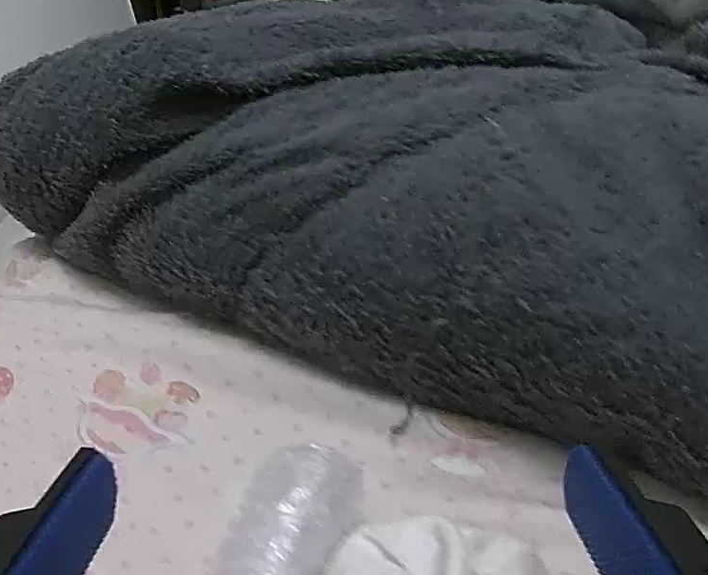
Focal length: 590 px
Going by depth from the camera, is pixel (x=26, y=285) the nearer one relative to pixel (x=10, y=7)?
A) Yes B) No
Answer: A)
Between pixel (x=26, y=285) and pixel (x=179, y=277), what's the distance?
A) 19 centimetres B) 13 centimetres
Answer: B)
how far is pixel (x=582, y=486) from pixel (x=678, y=12) in real life
A) 40 centimetres B) 21 centimetres
Answer: A)
From the camera's point of view, is pixel (x=458, y=92) or pixel (x=582, y=486) farther away?
A) pixel (x=458, y=92) B) pixel (x=582, y=486)
Answer: A)
What's the range from the camera to pixel (x=678, y=12)?
A) 128 centimetres B) 242 centimetres C) 35 centimetres D) 67 centimetres
Answer: C)
Please tell me the depth of pixel (x=179, y=277) as seen from the camera.
A) 37 centimetres B) 25 centimetres
Answer: B)
What is the depth value of pixel (x=447, y=574)?
A) 25 centimetres B) 12 centimetres
Answer: B)
